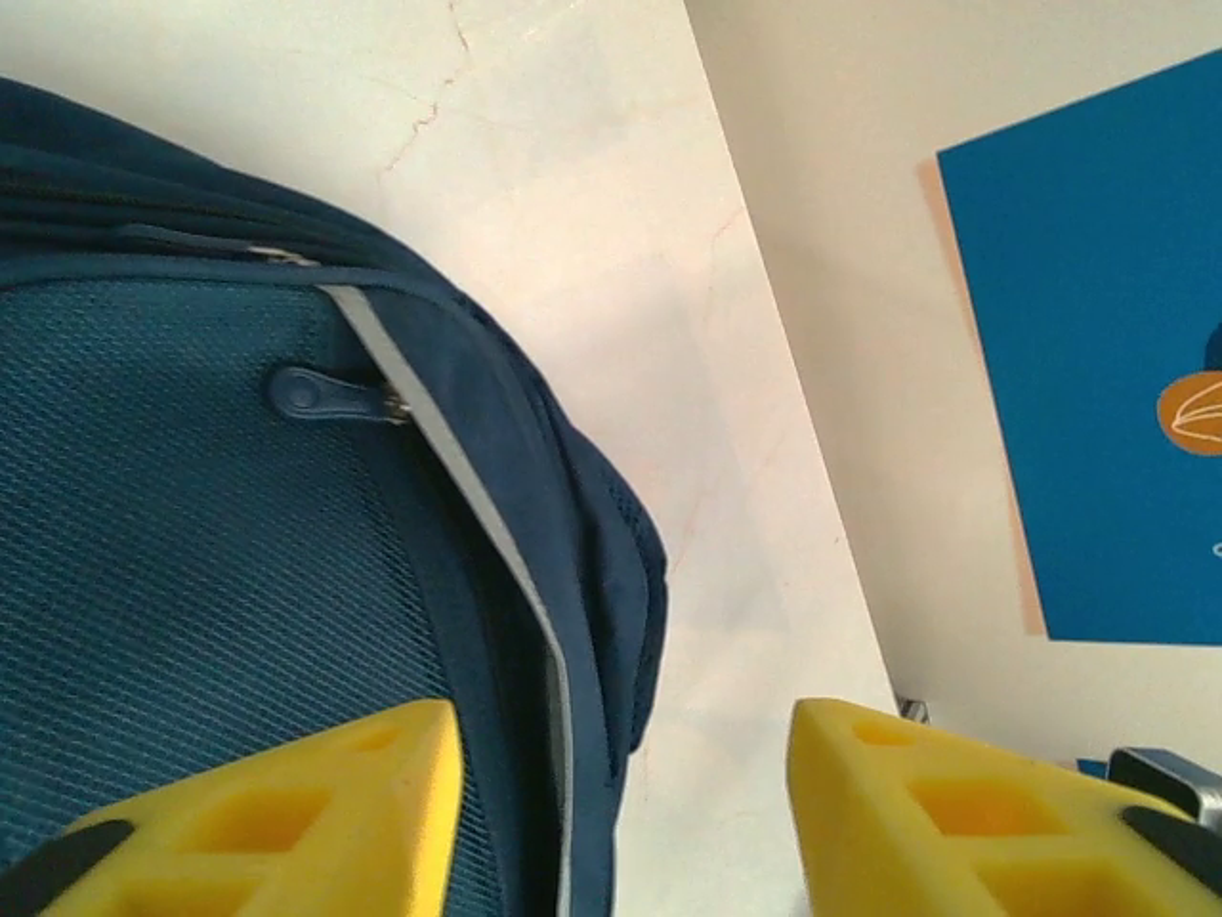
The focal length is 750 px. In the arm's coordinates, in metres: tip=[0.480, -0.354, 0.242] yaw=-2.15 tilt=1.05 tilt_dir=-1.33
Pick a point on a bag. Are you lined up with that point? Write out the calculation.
Bag: pixel (210, 574)
Where the gripper would land if lowered vertically: (212, 694)
Offset right in the image ≈ -0.003 m
Offset up in the image ≈ 0.028 m
Image right, in the arm's axes = (cos(yaw), sin(yaw)) = (cos(-2.15), sin(-2.15)) = (-0.547, -0.837)
Image up, in the arm's axes = (-sin(yaw), cos(yaw)) = (0.837, -0.547)
Move = offset right · image right + offset up · image up = -0.003 · (-0.547, -0.837) + 0.028 · (0.837, -0.547) = (0.025, -0.013) m
Target = tip + move = (0.480, -0.354) + (0.025, -0.013) = (0.505, -0.367) m
Length of the move = √(0.025² + (-0.013)²) = 0.028 m
Lined up (within 0.02 m)? 0.028 ≥ 0.02, so no
